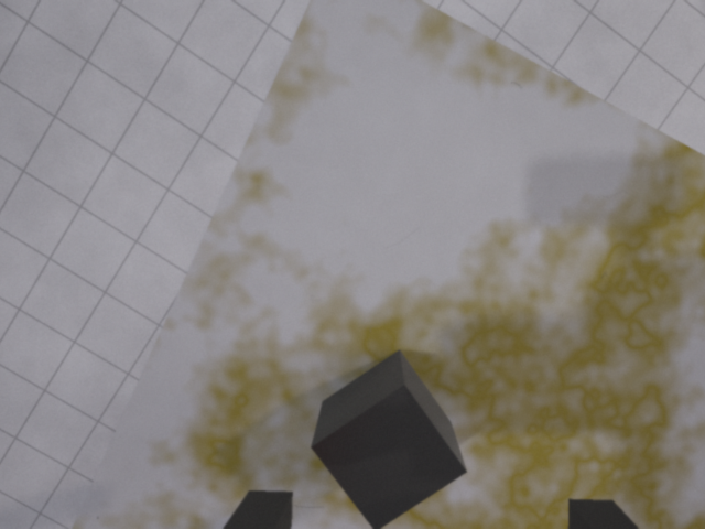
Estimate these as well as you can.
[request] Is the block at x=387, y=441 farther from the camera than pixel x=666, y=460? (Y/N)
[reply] N
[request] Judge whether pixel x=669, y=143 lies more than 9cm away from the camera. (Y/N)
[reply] Y
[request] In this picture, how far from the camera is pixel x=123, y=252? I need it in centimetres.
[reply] roughly 22.5cm
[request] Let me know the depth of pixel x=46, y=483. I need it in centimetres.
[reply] roughly 24.2cm
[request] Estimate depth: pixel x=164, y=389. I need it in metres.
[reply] roughly 0.233m
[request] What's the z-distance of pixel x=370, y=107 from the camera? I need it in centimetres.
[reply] roughly 21.1cm
